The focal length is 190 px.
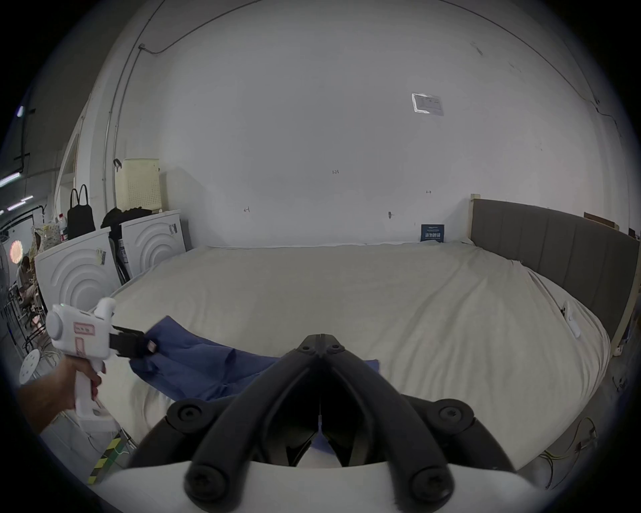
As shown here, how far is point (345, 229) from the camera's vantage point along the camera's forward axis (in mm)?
1232

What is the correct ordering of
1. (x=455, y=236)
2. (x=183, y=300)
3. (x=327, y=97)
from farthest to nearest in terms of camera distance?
1. (x=455, y=236)
2. (x=327, y=97)
3. (x=183, y=300)

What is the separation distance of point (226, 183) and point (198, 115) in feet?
2.479

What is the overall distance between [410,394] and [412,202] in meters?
1.148

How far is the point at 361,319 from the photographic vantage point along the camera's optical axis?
453mm

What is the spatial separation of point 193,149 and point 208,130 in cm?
21.1

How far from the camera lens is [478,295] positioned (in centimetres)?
45.4

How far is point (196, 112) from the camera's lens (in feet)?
3.546

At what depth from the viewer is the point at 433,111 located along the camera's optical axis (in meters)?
0.887

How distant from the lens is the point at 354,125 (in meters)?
1.017

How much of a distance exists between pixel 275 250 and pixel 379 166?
32.94 inches

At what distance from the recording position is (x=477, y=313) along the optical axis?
0.384m

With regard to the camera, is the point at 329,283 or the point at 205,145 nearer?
the point at 329,283

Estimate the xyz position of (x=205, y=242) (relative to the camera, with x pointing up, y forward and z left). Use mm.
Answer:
(124, 1423, 984)

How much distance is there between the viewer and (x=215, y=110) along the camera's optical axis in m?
1.063

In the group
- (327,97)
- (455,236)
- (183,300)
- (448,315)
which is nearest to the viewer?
(448,315)

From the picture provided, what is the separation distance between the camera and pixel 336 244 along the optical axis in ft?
4.150

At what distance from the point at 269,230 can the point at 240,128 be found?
807mm

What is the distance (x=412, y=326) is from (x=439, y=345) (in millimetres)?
84

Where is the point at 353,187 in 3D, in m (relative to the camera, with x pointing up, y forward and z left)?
(0.439, 1.144, -0.210)

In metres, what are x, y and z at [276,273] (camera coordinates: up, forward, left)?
(-0.069, 0.762, 0.179)

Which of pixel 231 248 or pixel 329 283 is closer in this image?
pixel 329 283
